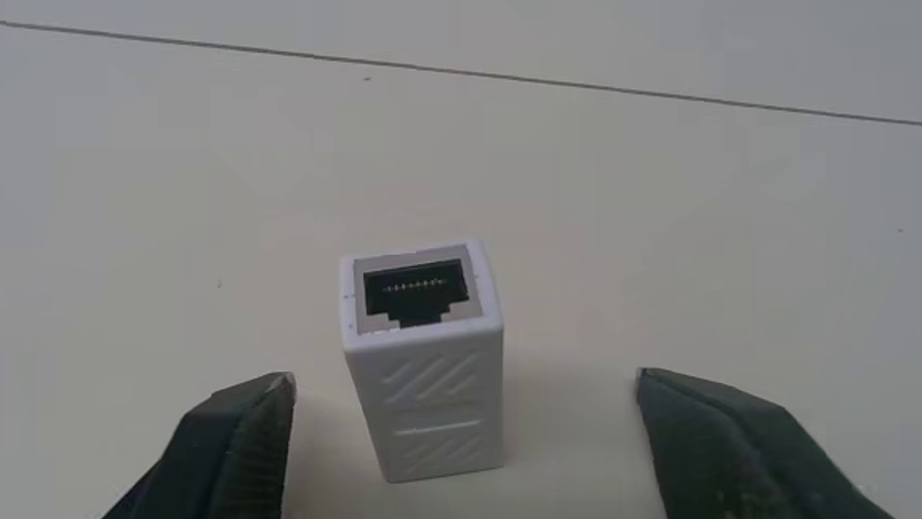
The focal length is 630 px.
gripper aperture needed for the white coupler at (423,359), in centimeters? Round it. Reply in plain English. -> Width-wise, the white coupler at (423,359) comes in at 2 centimeters.
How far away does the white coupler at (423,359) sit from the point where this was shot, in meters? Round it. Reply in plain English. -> The camera sees the white coupler at (423,359) at a depth of 0.08 meters.
